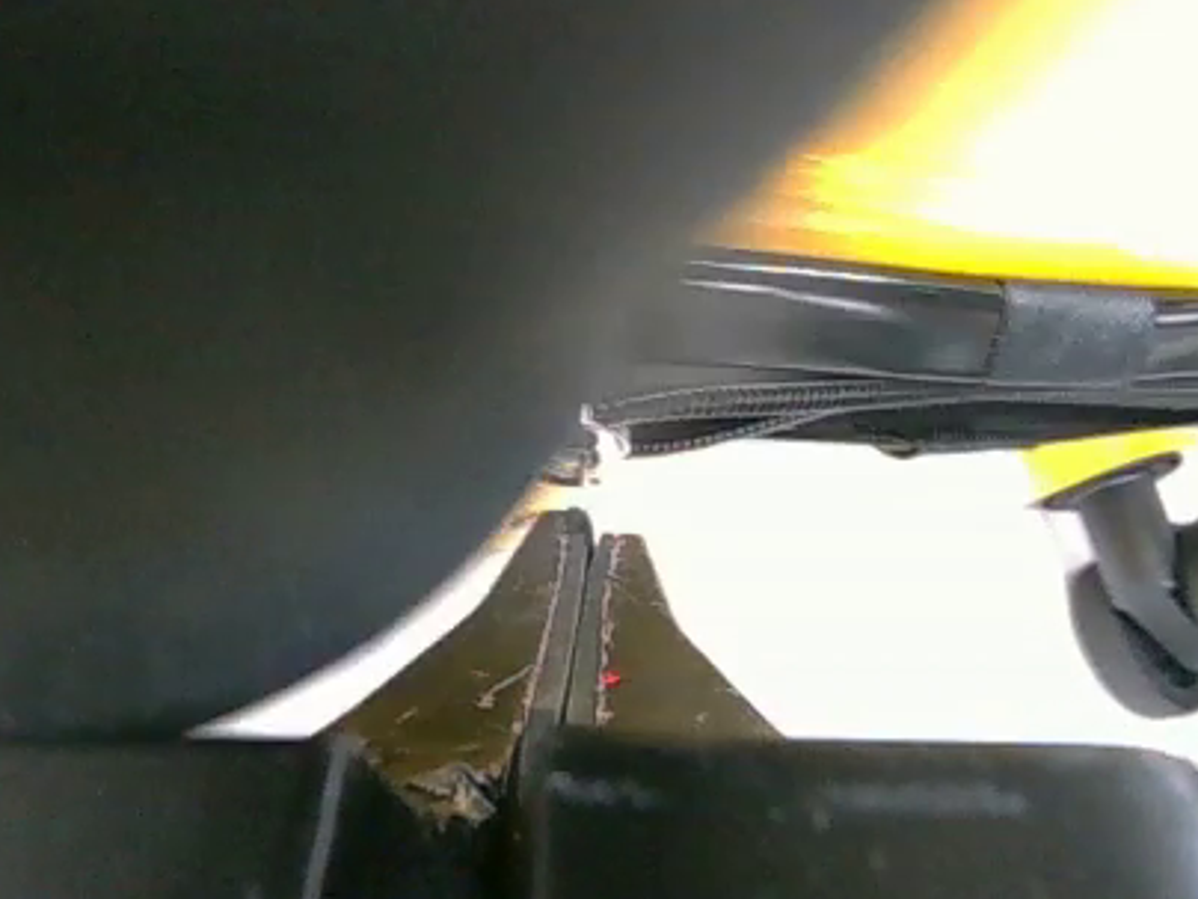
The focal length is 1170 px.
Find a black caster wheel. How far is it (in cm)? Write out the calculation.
Position in the image: (1140, 674)
Endpoints: (1067, 599), (1191, 710)
Span in pixels = √((1191 - 1067)² + (710 - 599)²) = 166 px
Physical span ≈ 5.2 cm
Depth = focal length × physical span / span in pixels = 1170 × 5.2 / 166 = 36.7 cm
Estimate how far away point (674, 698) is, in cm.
9.0
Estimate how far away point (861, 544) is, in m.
0.33
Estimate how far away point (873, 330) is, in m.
0.14
